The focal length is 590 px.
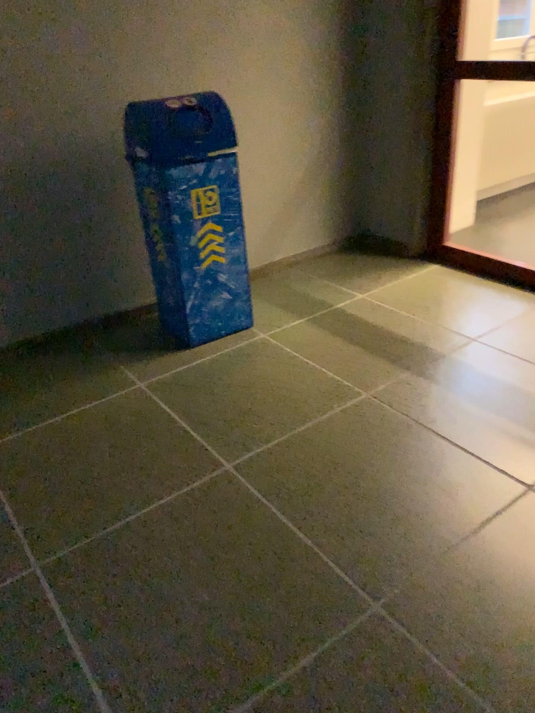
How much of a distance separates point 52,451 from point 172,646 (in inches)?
39.1

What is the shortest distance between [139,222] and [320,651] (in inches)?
83.7

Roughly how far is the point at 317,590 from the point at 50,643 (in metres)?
0.71

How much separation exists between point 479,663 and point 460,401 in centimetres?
111

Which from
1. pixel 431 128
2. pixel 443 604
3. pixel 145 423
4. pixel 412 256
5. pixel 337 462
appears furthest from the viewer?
pixel 412 256

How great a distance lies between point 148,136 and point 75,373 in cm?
110

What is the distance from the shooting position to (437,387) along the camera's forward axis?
2.41 metres

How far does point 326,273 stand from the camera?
11.8ft

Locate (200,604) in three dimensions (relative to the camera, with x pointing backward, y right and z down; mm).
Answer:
(-1587, -176, 687)

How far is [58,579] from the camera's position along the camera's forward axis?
169cm

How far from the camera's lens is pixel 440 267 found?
3555 millimetres

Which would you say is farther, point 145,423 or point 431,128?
point 431,128

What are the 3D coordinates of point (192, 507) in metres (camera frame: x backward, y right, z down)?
(-1.91, -0.24, 0.51)

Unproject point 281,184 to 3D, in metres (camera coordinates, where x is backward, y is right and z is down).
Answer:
(-3.51, 0.09, -0.98)

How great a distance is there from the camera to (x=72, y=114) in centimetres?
269

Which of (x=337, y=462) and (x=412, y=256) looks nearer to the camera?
(x=337, y=462)

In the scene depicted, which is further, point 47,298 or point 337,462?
point 47,298

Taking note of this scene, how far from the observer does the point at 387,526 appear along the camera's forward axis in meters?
1.78

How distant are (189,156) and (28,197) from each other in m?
0.80

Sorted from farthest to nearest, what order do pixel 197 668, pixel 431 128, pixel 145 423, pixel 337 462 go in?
1. pixel 431 128
2. pixel 145 423
3. pixel 337 462
4. pixel 197 668

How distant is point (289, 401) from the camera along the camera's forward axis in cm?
240

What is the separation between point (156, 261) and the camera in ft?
9.38

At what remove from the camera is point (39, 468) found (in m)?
2.14
